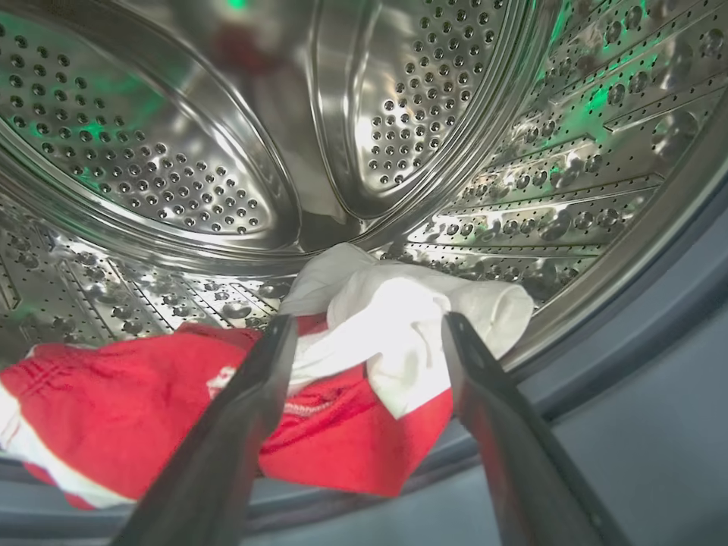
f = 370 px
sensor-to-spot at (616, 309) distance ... 0.166 m.
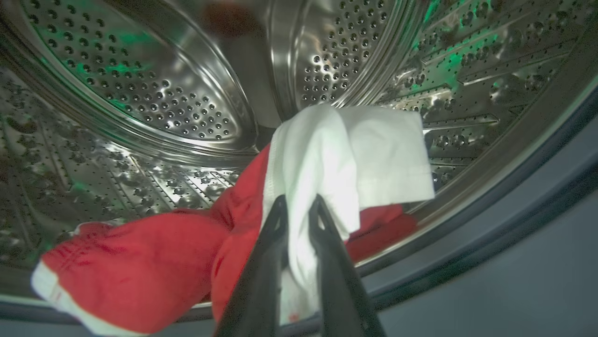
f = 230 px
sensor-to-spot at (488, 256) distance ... 0.144 m.
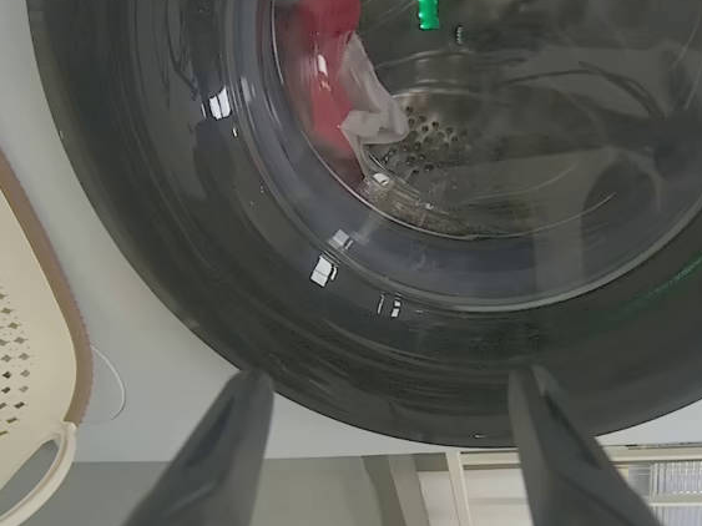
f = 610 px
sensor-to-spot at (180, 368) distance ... 0.505 m.
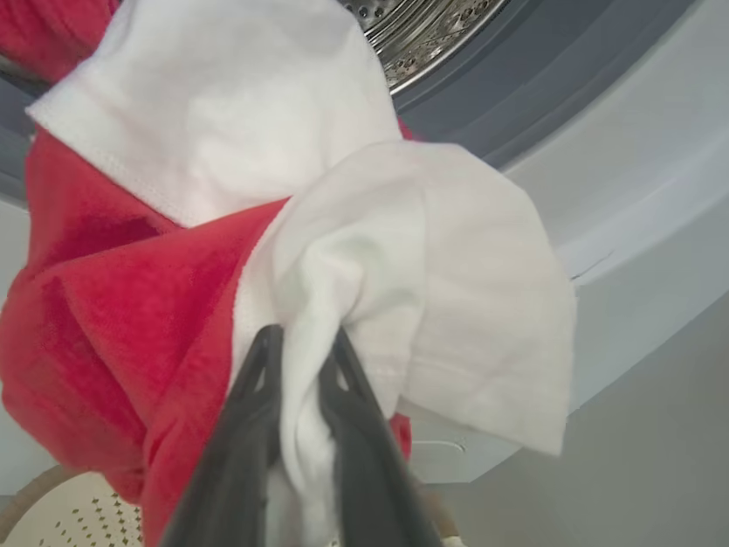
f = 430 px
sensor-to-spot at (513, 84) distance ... 0.243 m.
